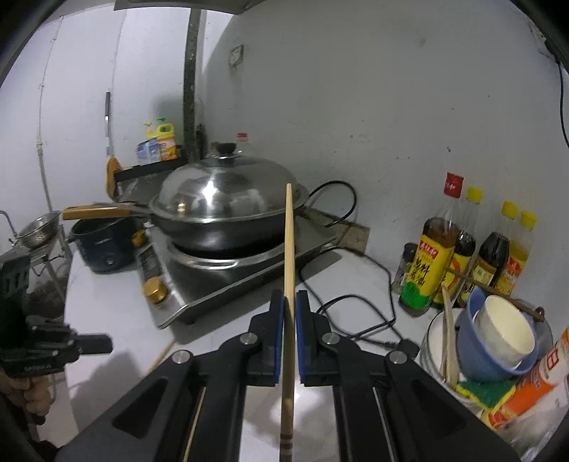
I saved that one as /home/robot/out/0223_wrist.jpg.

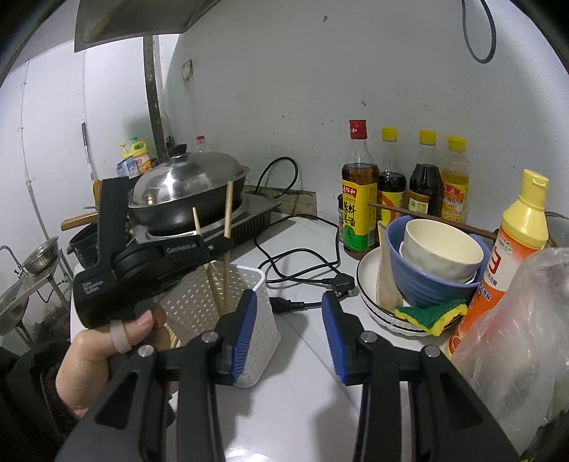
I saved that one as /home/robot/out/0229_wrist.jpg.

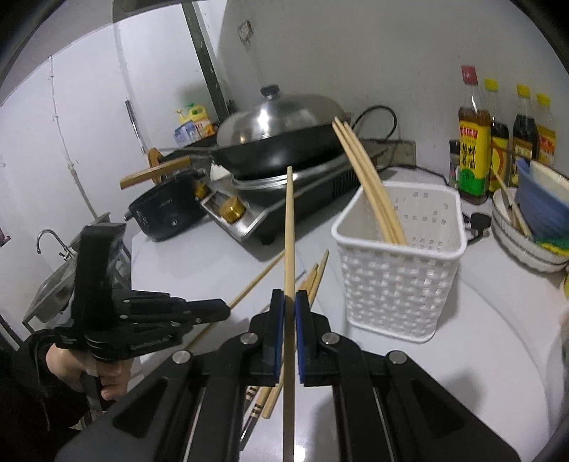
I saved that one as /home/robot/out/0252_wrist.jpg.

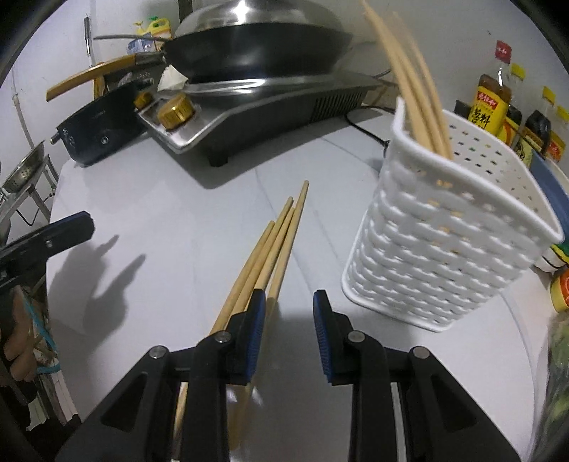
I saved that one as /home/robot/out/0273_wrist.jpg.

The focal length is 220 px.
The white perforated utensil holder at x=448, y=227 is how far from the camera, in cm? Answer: 6.9
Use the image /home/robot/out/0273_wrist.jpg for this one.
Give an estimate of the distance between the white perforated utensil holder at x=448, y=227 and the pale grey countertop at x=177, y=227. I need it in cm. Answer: 20.7
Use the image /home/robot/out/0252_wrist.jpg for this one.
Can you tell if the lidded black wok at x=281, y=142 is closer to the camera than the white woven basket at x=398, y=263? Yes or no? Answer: No.
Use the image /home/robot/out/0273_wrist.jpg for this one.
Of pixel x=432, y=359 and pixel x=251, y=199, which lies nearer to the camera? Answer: pixel x=432, y=359
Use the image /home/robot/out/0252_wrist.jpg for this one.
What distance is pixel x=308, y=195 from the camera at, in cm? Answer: 35.6
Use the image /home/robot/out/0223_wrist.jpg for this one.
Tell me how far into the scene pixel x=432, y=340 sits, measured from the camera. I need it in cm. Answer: 25.2
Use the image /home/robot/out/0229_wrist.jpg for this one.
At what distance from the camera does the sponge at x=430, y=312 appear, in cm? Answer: 19.2
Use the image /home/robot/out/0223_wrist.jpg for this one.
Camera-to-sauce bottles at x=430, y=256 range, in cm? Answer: 29.5
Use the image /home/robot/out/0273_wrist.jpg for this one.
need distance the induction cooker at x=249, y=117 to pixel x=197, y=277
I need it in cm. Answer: 16.6
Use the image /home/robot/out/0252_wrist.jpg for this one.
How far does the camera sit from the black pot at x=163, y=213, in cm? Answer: 49.5
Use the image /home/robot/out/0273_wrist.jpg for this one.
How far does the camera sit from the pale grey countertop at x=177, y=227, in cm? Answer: 18.9
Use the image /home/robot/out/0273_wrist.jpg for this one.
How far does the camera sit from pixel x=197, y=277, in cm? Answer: 15.8
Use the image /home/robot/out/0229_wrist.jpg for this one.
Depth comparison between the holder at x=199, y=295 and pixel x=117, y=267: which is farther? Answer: holder at x=199, y=295
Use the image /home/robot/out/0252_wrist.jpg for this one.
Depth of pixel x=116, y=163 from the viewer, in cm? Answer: 111.0
